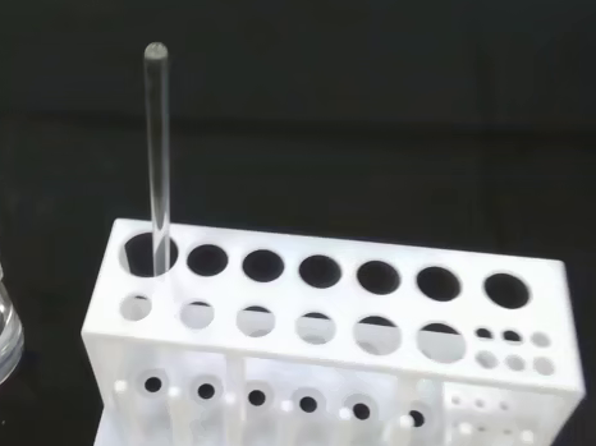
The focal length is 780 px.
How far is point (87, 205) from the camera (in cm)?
53.9
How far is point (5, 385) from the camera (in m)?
0.452
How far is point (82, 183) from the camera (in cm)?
55.3
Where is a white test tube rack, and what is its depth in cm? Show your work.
Position in the image: (334, 354)
Opposite edges: (83, 341), (583, 392)
Apparent size = √((583 - 83)² + (392 - 341)²) = 503 px
Real size ≈ 22.6 cm
Depth = focal length × real size / apparent size = 780 × 22.6 / 503 = 35.0 cm
